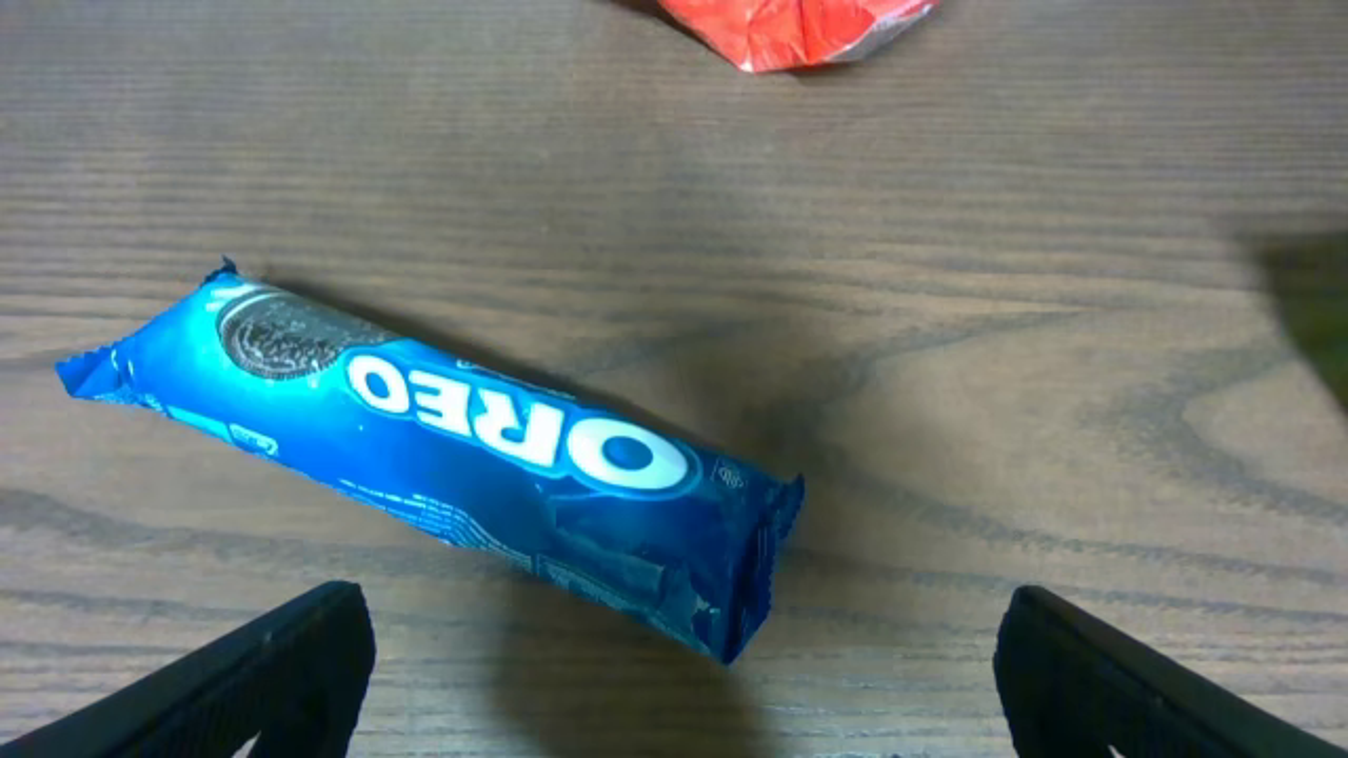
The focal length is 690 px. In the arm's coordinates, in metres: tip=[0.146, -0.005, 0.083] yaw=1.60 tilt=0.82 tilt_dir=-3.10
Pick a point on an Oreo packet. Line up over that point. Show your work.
Oreo packet: pixel (643, 519)
Where the gripper would land: (676, 628)
Error right in the picture ≈ -0.007 m
Error up in the picture ≈ 0.023 m
Picture right, in the arm's axes = (cos(yaw), sin(yaw)) = (cos(1.60), sin(1.60)) = (-0.029, 1.000)
Picture up, in the arm's axes = (-sin(yaw), cos(yaw)) = (-1.000, -0.029)
Move = error right · picture right + error up · picture up = -0.007 · (-0.029, 1.000) + 0.023 · (-1.000, -0.029) = (-0.023, -0.008) m
Goal = tip + move = (0.146, -0.005) + (-0.023, -0.008) = (0.123, -0.013) m
Length of the move = √((-0.023)² + (-0.008)²) = 0.024 m
Already lined up (within 0.02 m)? 0.024 ≥ 0.02, so no
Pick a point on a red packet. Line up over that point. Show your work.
Red packet: pixel (774, 34)
Where the gripper would land: (676, 628)
Error right in the picture ≈ 0.033 m
Error up in the picture ≈ 0.195 m
Picture right, in the arm's axes = (cos(yaw), sin(yaw)) = (cos(1.60), sin(1.60)) = (-0.029, 1.000)
Picture up, in the arm's axes = (-sin(yaw), cos(yaw)) = (-1.000, -0.029)
Move = error right · picture right + error up · picture up = 0.033 · (-0.029, 1.000) + 0.195 · (-1.000, -0.029) = (-0.196, 0.027) m
Goal = tip + move = (0.146, -0.005) + (-0.196, 0.027) = (-0.050, 0.022) m
Length of the move = √((-0.196)² + 0.027²) = 0.198 m
Already lined up (within 0.02 m)? 0.198 ≥ 0.02, so no
